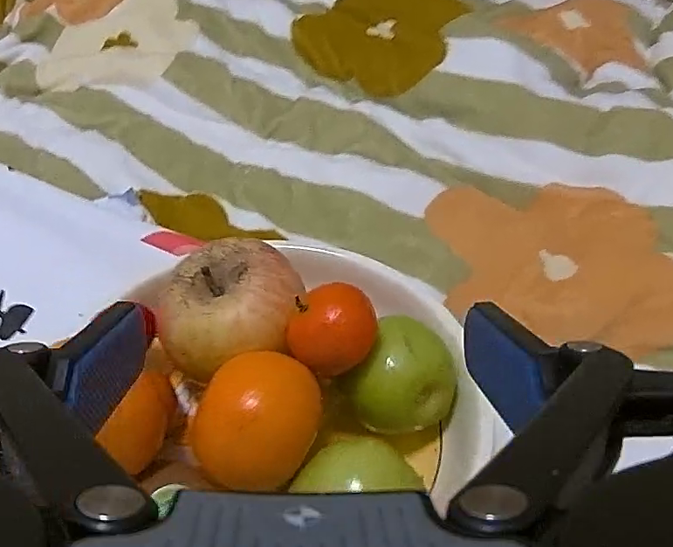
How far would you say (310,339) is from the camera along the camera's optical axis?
0.264 meters

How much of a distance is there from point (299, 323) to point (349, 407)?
0.172ft

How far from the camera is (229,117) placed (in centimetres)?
81.2

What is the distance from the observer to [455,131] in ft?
2.497

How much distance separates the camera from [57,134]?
31.39 inches

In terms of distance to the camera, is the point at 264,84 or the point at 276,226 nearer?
the point at 276,226

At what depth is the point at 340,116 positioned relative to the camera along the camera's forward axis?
797 millimetres

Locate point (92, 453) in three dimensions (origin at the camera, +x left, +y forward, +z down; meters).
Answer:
(0.027, 0.069, 0.022)

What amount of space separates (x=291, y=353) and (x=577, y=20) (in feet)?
2.912

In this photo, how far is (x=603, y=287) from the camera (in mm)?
591

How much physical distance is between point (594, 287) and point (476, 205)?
0.158 m

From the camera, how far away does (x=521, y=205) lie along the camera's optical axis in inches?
26.81

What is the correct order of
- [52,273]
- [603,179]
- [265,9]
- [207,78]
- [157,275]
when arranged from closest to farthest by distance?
[157,275]
[52,273]
[603,179]
[207,78]
[265,9]

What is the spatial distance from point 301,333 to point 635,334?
16.24 inches

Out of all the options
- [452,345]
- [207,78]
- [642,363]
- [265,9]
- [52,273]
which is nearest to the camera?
[452,345]

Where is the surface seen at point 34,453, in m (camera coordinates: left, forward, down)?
(0.034, 0.068, 0.022)

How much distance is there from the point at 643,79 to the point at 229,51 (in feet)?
2.011

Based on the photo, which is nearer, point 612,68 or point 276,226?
point 276,226

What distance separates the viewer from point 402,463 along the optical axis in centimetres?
24.1

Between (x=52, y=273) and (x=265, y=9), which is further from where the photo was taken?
(x=265, y=9)

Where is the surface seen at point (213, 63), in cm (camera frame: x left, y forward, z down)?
(17.0, 85.9, -28.9)

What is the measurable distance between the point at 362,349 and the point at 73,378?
0.571 feet

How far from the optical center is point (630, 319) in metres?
0.567
